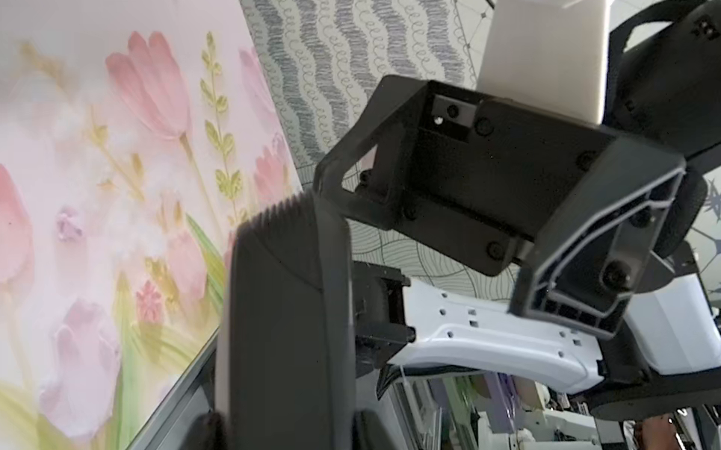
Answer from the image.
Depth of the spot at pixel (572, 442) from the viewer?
Depth: 139.8 cm.
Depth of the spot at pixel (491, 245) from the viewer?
Depth: 23.0 cm.
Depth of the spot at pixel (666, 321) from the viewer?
Depth: 41.4 cm.
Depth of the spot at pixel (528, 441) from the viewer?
Depth: 142.8 cm.
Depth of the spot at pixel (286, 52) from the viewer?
Depth: 73.7 cm.
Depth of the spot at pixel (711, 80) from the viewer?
Depth: 24.5 cm.
